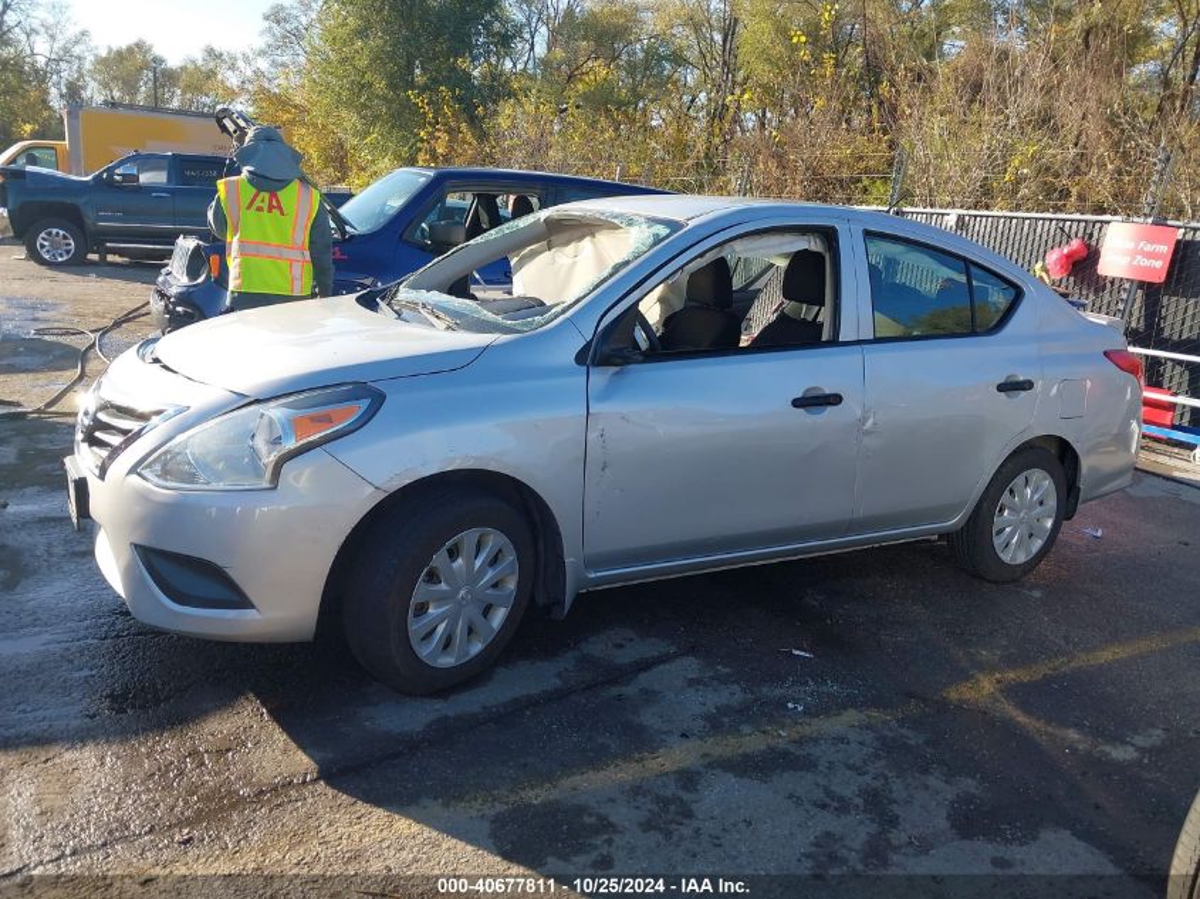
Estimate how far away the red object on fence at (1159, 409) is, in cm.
875.0
